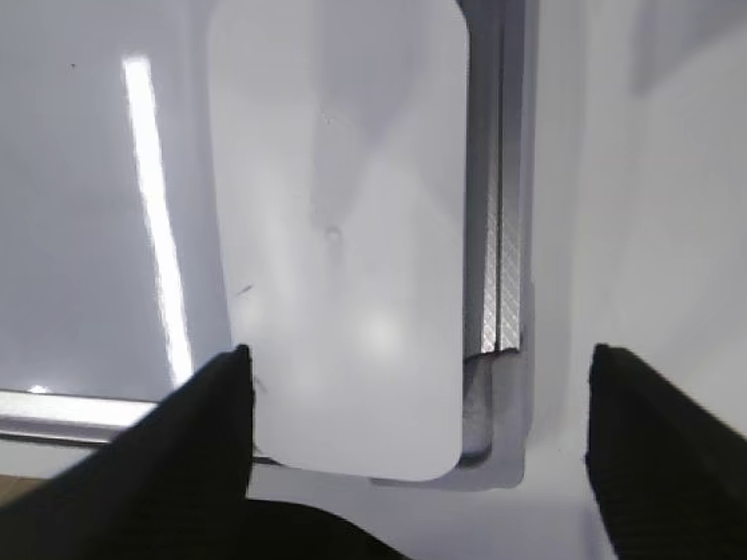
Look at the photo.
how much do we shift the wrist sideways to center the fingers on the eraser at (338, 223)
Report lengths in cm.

Left by 1.8 cm

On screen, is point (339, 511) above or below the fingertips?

Below

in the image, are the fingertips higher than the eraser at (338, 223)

No

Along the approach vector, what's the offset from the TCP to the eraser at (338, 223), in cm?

4.6 cm

